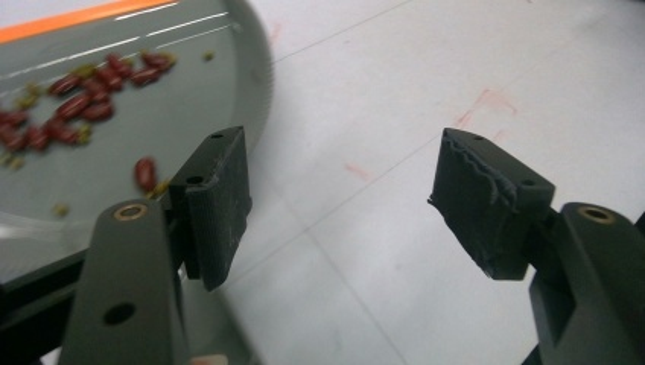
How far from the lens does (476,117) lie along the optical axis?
0.202 meters

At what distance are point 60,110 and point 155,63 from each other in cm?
5.1

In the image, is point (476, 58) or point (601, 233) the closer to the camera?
point (601, 233)

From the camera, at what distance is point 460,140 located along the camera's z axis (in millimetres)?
97

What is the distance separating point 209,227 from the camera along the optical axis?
75 mm

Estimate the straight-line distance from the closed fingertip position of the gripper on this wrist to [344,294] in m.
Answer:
0.069

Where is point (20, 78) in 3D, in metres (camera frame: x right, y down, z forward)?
(-0.150, -0.052, 0.163)

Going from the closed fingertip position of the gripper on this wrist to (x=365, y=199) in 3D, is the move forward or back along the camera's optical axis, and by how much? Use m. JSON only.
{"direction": "forward", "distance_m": 0.061}

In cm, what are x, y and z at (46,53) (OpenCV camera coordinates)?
(-14.4, -6.7, 17.1)

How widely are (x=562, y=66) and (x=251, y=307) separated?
0.260m

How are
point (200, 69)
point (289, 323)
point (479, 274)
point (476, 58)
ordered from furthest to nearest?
point (476, 58), point (200, 69), point (479, 274), point (289, 323)

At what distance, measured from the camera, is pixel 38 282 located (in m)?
0.061

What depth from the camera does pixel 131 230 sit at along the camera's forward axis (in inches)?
2.58

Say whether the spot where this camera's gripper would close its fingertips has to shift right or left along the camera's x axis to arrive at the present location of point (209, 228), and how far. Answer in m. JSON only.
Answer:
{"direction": "left", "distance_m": 0.031}

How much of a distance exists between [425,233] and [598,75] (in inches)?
7.58

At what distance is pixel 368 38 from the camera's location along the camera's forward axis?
0.701 ft

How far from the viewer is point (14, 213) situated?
0.139 m

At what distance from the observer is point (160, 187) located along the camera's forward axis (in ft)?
0.499

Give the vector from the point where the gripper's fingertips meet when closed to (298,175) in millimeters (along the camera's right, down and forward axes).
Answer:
(-17, 1, 61)

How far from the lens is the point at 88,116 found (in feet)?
0.523

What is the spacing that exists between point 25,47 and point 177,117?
87mm

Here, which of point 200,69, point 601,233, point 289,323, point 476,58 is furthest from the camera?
point 476,58

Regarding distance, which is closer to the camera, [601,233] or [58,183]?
[601,233]

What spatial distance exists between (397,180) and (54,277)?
0.482 ft

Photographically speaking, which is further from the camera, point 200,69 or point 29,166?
point 200,69

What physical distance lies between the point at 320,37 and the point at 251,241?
0.442 feet

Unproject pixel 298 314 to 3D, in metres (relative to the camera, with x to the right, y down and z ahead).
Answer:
(-0.010, 0.057, 0.142)
